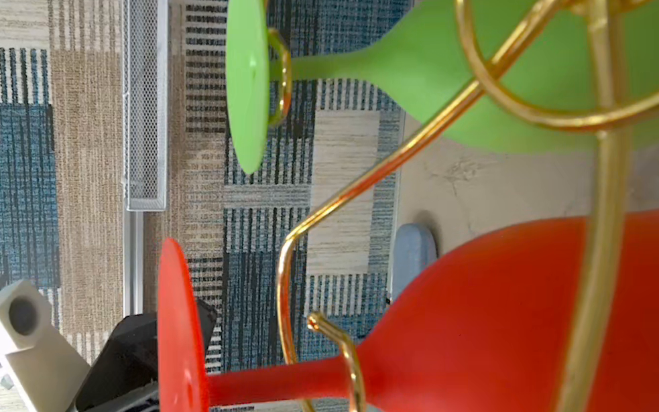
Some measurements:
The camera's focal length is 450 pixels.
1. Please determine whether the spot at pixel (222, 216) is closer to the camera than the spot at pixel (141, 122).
No.
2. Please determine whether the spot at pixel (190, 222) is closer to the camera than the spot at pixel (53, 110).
No.
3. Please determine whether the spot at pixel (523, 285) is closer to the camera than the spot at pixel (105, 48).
Yes.
